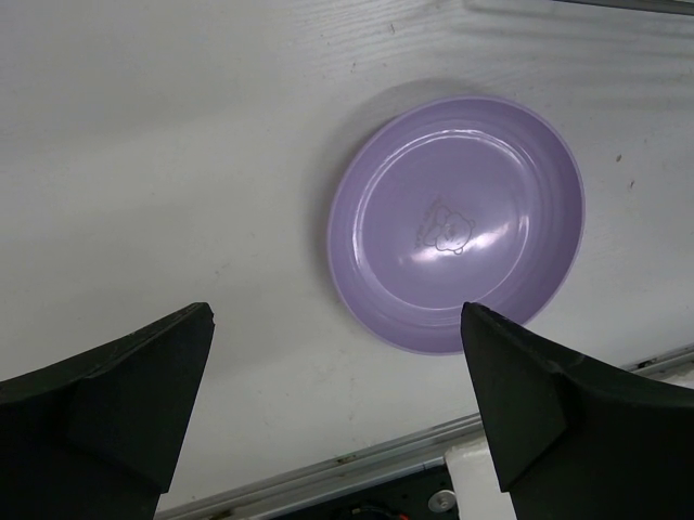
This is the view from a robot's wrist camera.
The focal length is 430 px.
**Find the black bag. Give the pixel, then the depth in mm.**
I can't answer that: there isn't a black bag in the photo.

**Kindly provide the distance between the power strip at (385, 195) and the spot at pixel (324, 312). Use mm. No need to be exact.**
This image doesn't seem to have a power strip in it.

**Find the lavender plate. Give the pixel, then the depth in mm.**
(455, 222), 330 millimetres

